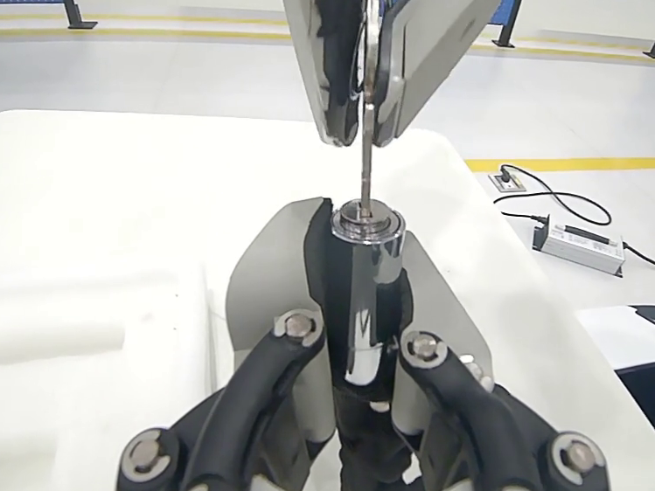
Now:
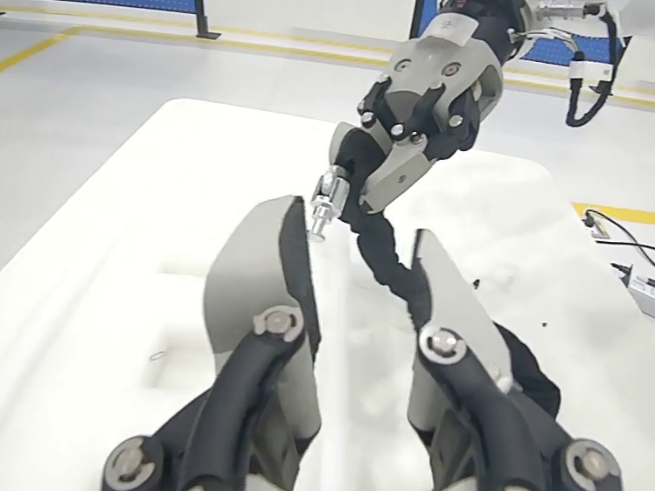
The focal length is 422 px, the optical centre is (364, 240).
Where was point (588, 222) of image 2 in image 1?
[505, 177]
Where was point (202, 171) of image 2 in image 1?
[32, 203]
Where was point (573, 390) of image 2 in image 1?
hidden
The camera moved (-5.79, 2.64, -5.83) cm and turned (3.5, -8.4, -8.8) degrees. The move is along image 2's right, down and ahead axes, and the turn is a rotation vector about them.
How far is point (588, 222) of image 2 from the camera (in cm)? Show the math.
Match in image 1: (505, 177)
Lens distortion: small
With the camera's turn undone = (505, 177) rotated by (-3.5, 8.4, 8.8) degrees = (583, 228)
Disparity in y = 228 - 222 = 6 px, too small to triangulate
Depth by eye ≈ 169.2 cm
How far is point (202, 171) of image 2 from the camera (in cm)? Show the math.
Match in image 1: (32, 203)
Lens distortion: too large to triangulate
Depth by eye ≈ 48.7 cm
